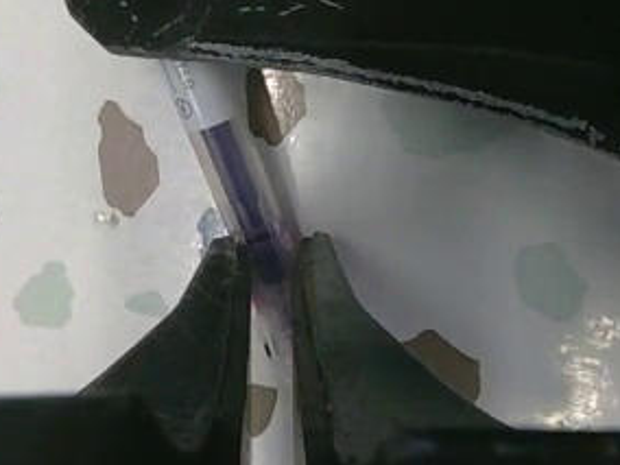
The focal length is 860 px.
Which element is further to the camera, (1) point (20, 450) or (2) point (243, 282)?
(2) point (243, 282)

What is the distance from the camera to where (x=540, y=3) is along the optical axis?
0.089m

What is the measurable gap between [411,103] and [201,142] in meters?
0.036

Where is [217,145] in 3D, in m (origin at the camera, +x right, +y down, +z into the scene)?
(-0.016, -0.015, 0.146)

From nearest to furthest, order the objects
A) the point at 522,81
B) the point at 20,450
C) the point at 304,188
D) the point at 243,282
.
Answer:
1. the point at 20,450
2. the point at 522,81
3. the point at 243,282
4. the point at 304,188

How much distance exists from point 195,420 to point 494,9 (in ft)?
0.177

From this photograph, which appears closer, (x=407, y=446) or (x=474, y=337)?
(x=407, y=446)

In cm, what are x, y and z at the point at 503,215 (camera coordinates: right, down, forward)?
(3.2, -0.3, 14.6)

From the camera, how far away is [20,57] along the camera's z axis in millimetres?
156

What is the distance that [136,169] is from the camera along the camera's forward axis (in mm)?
157

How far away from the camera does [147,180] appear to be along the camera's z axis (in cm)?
15.7

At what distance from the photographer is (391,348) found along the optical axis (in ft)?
0.315

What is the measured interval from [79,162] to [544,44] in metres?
0.096

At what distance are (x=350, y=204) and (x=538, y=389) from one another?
0.149ft

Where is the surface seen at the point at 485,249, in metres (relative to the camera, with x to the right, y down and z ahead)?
(0.030, 0.003, 0.148)

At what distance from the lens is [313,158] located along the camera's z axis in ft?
0.492

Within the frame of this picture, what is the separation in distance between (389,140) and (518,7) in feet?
0.186

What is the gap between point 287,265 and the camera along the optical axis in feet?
0.497

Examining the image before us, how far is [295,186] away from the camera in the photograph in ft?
0.499

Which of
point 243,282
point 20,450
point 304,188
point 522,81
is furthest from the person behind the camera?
point 304,188

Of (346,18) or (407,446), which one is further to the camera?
(346,18)

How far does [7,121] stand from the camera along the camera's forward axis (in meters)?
0.160
